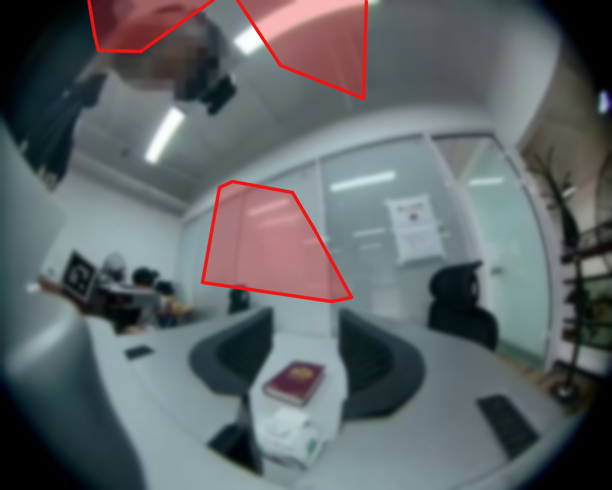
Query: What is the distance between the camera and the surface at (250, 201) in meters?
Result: 1.71 metres
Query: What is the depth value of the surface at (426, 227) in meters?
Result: 0.82 metres
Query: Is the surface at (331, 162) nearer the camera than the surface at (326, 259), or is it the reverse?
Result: the surface at (326, 259)
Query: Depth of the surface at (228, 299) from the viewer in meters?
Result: 1.46 metres
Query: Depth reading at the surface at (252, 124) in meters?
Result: 2.01 metres
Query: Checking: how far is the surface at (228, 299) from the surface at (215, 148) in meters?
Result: 2.82 metres
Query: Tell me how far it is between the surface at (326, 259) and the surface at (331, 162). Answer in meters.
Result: 0.95 metres
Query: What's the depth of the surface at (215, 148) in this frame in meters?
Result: 2.35 metres
